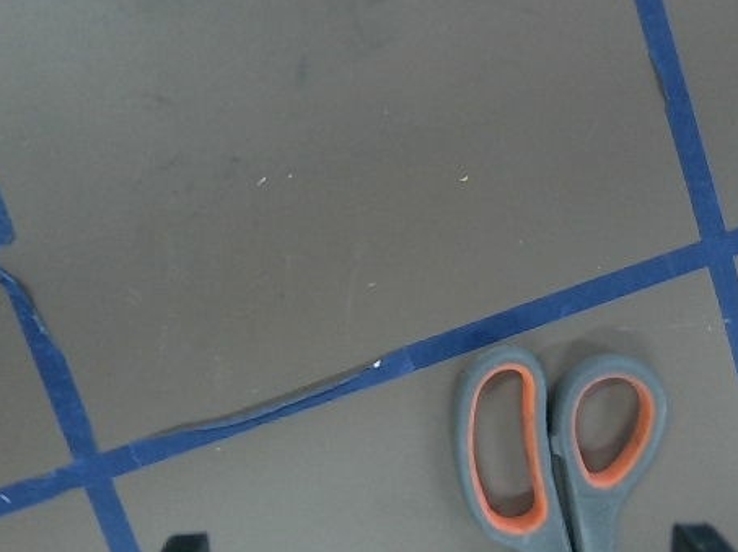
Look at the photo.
Query: distance camera the point at (528,266)
Measure in cm.
Result: 27
Query: Can you tell how far the scissors is from the camera? Measure in cm. Don't guess: give missing if it isn't shown.
Result: 28
Query: Tell me how far into the scene the point at (468,126) sits, measured from the camera. Measure in cm.
Result: 27
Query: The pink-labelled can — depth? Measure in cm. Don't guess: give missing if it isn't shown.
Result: missing
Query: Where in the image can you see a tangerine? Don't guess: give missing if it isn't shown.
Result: missing
